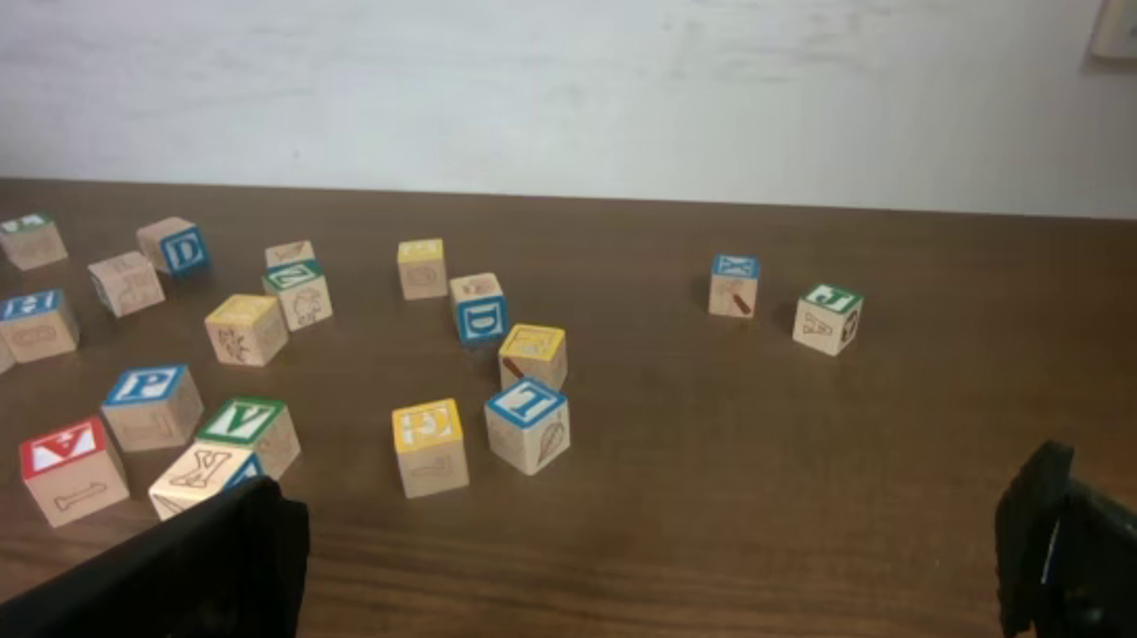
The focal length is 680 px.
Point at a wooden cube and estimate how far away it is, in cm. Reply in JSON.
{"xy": [74, 476], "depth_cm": 30.3}
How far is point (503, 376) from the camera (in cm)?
37.8
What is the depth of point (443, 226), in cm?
58.7
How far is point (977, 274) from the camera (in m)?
0.519
